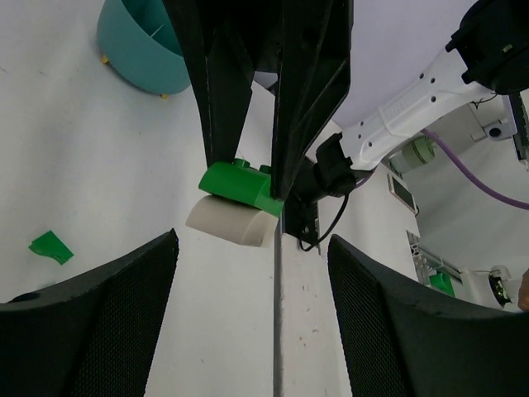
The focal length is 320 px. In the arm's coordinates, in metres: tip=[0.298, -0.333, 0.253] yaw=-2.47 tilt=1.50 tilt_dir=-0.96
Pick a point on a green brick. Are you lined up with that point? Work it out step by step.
Green brick: pixel (240, 186)
Spot straight below the gripper: (249, 239)
Offset right in the image ~ -0.010 m
Offset up in the image ~ 0.023 m
Image right, in the arm's axes = (cos(yaw), sin(yaw)) = (cos(-2.47), sin(-2.47)) = (-0.783, -0.622)
Image up, in the arm's axes = (-sin(yaw), cos(yaw)) = (0.622, -0.783)
Move = offset right * image right + offset up * image up = -0.010 * (-0.783, -0.622) + 0.023 * (0.622, -0.783) = (0.022, -0.012) m
Target = tip + move = (0.298, -0.333) + (0.022, -0.012) = (0.320, -0.345) m
Distance to move = sqrt(0.022**2 + (-0.012)**2) = 0.025 m
Lined up (within 0.02 m)? 0.025 >= 0.02, so no
